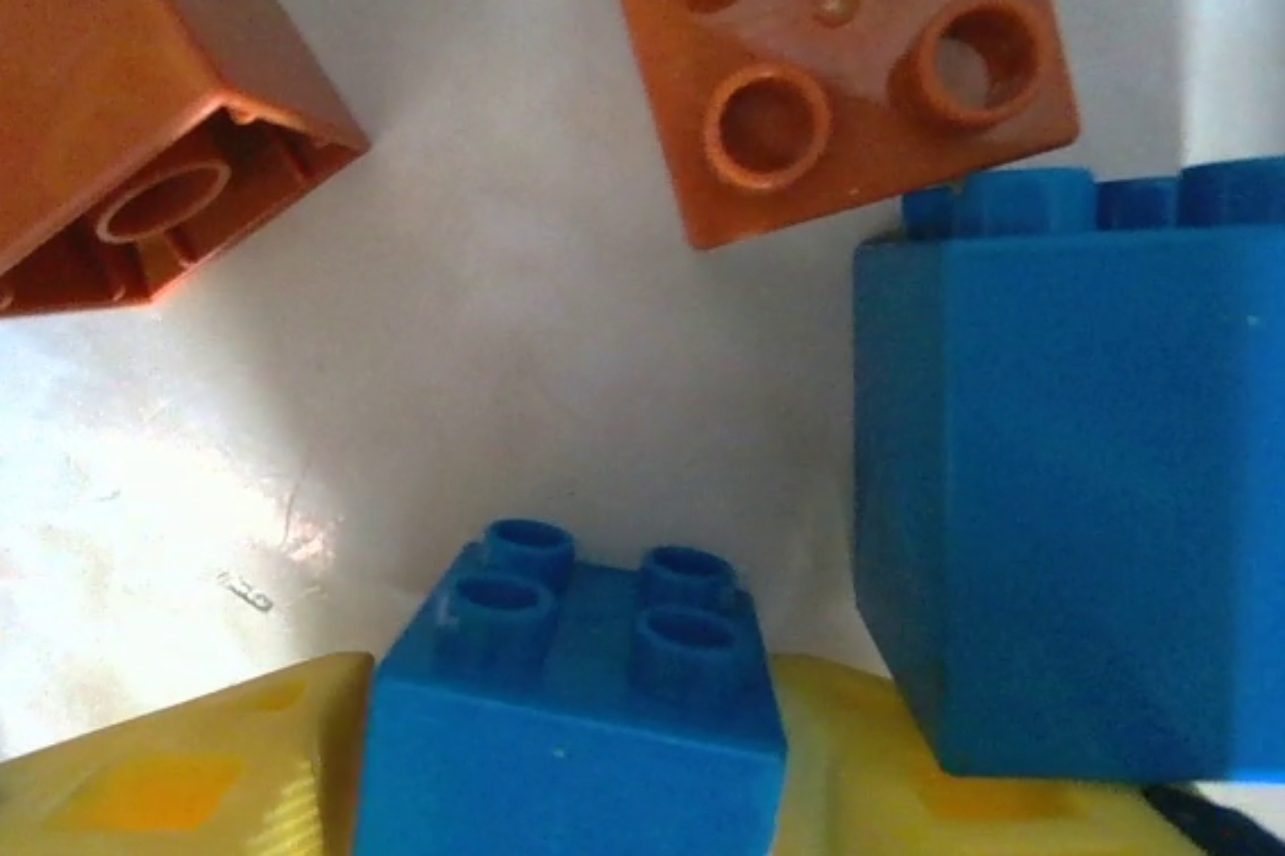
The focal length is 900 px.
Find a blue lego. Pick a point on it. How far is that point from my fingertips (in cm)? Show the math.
Where the fingertips would meet: pixel (569, 699), depth ≈ 9.3 cm
Blue lego: pixel (575, 736), depth ≈ 6.7 cm
Forward = object depth - fingertip depth = 6.7 - 9.3 = -2.6 cm
Right of the fingertips ≈ 0.0 cm
Down from the fingertips ≈ -0.7 cm
Distance = sqrt(forward^2 + right^2 + down^2) = sqrt((-2.6)^2 + 0.0^2 + (-0.7)^2) = 2.7 cm
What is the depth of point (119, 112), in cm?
6.5
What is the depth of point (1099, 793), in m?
0.063
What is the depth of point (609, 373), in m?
0.095
